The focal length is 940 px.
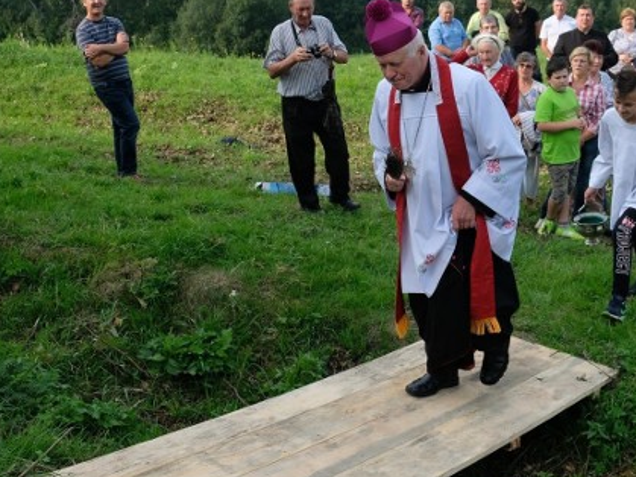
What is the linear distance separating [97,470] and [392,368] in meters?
1.86

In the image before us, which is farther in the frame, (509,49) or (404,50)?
(509,49)

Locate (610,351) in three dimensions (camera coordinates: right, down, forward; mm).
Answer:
(1891, 731, 5980)

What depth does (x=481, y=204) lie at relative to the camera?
4.86 meters

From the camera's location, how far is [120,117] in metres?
9.19

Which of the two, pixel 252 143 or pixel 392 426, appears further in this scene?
pixel 252 143

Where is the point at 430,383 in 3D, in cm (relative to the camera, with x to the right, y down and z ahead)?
(63, 81, 527)

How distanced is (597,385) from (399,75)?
2.16 metres

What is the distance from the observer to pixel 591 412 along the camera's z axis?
18.1ft

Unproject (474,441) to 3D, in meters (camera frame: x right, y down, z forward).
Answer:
(0.79, 1.02, 4.77)

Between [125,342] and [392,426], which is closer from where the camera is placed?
[392,426]

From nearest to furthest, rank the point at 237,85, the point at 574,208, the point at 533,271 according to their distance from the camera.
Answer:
the point at 533,271 < the point at 574,208 < the point at 237,85

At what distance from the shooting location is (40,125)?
1211 centimetres

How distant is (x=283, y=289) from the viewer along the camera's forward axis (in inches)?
266

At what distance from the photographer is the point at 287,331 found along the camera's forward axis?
6.46 m

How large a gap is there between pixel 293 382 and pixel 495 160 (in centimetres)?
204

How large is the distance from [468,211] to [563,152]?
13.9 feet

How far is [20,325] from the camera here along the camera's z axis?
6408 mm

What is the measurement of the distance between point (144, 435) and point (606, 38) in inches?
302

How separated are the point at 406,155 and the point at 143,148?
6.82 m

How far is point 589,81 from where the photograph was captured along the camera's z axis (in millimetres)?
9054

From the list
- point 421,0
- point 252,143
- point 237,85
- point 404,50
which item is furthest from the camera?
point 421,0

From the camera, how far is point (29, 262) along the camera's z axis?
22.4 ft
